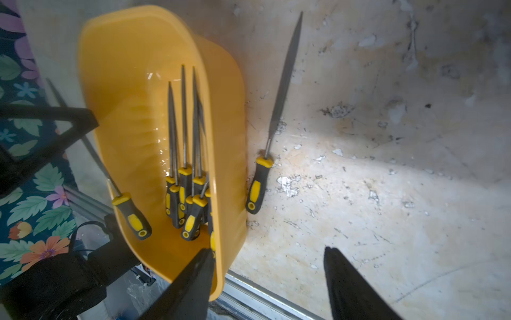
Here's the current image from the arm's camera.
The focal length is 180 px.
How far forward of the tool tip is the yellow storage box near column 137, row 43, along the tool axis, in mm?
139 mm from the fingertips.
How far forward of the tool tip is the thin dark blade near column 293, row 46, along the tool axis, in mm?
105 mm from the fingertips.
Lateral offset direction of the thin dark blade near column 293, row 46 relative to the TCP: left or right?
Right, no doubt.
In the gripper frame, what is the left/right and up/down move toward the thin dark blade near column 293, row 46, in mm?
The gripper should go 21 mm right and 98 mm up.
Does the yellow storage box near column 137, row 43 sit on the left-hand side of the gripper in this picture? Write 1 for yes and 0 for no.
1
